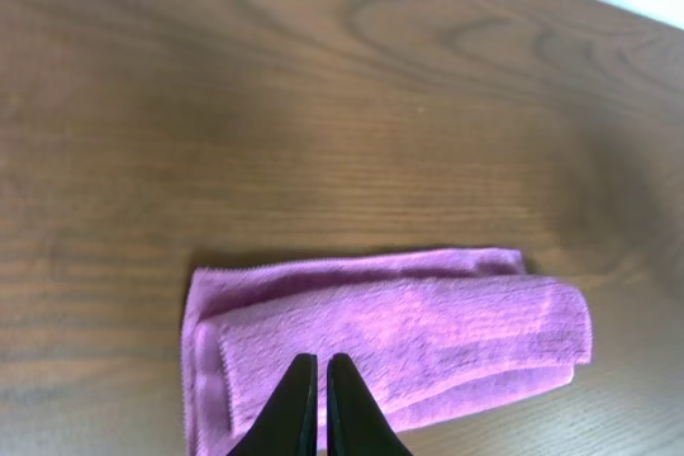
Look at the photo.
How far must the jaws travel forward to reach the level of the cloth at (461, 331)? To be level with the cloth at (461, 331), the gripper must still advance 16.4 centimetres.
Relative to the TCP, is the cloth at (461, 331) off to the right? Yes
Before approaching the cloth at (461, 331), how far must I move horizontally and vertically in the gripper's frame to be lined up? The sideways and vertical offset from the gripper's axis to the cloth at (461, 331) is 10.3 centimetres right and 12.5 centimetres down.
